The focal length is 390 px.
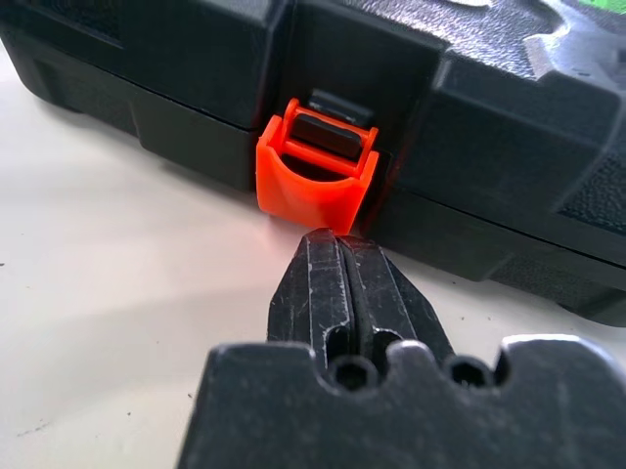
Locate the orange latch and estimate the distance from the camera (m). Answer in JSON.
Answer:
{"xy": [315, 174], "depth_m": 0.098}

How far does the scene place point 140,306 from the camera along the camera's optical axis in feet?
0.325

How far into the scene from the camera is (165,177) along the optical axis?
125mm

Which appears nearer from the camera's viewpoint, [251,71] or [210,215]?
[251,71]

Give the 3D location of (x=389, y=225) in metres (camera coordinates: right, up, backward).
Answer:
(0.023, 0.002, -0.108)

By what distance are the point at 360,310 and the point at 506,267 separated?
6.8cm

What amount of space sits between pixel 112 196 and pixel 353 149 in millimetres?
74

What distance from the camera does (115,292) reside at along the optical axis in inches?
3.92

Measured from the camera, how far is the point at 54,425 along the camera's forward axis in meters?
0.080

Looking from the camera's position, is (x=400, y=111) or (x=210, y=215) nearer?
(x=400, y=111)

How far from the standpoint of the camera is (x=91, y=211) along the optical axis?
0.111 meters

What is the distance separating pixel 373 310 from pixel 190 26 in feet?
0.237

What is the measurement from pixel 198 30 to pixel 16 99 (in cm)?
8.7

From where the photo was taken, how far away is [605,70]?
0.090 meters

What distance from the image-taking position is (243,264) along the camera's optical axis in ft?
0.365

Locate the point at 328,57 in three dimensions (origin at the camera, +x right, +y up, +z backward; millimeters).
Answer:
(5, 41, -90)

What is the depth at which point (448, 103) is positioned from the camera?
0.082 metres

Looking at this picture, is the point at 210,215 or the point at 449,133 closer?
the point at 449,133
